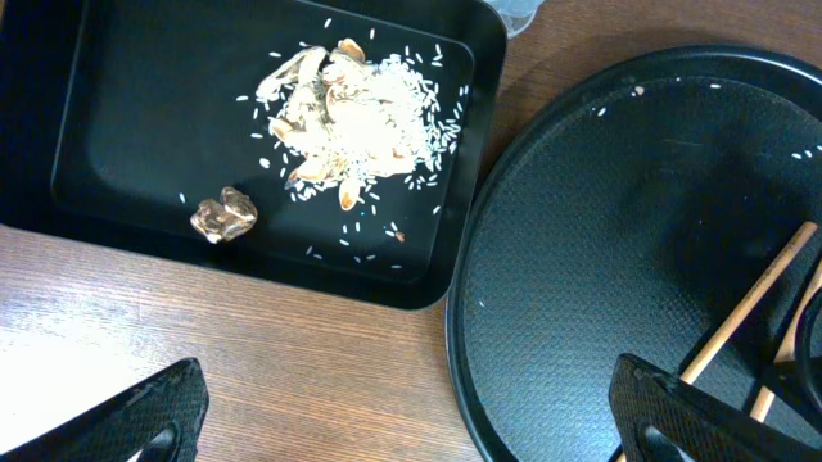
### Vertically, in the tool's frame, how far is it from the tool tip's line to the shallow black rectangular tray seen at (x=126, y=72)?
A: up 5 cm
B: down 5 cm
A

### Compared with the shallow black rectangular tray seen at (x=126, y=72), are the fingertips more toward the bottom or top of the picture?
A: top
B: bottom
B

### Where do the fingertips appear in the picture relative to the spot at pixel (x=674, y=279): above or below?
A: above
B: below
B

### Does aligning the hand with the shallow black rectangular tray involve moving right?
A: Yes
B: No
B

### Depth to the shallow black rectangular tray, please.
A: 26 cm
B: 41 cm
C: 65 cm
A

